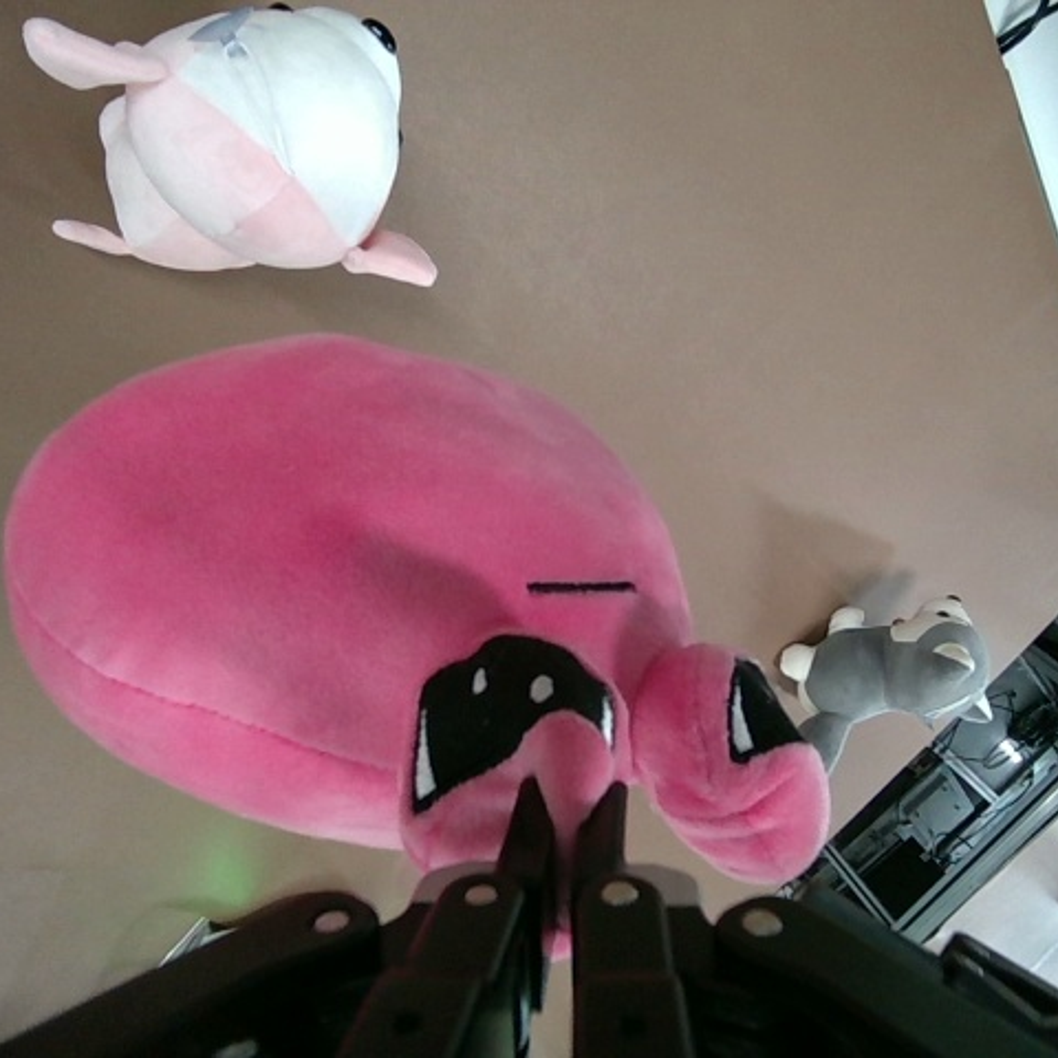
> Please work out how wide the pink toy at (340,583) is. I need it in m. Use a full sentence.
The pink toy at (340,583) is roughly 0.121 m across.
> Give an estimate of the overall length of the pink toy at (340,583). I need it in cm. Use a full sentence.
In real life, the pink toy at (340,583) is about 18.4 cm long.
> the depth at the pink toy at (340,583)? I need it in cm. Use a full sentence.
The estimated depth of the pink toy at (340,583) from the camera is 19.9 cm.
